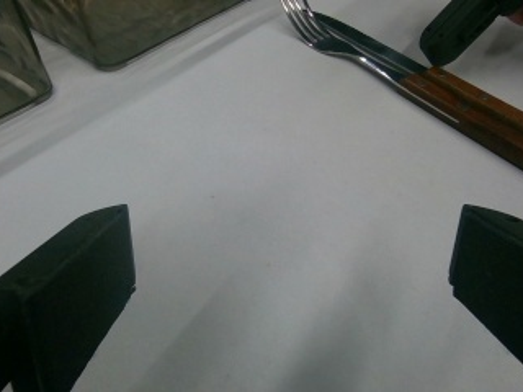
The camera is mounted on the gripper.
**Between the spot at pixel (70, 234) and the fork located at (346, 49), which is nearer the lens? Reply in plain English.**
the spot at pixel (70, 234)

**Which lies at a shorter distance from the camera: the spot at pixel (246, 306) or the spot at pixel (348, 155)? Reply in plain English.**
Pretty sure it's the spot at pixel (246, 306).

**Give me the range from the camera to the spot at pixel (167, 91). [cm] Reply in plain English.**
It's 20.0cm away.

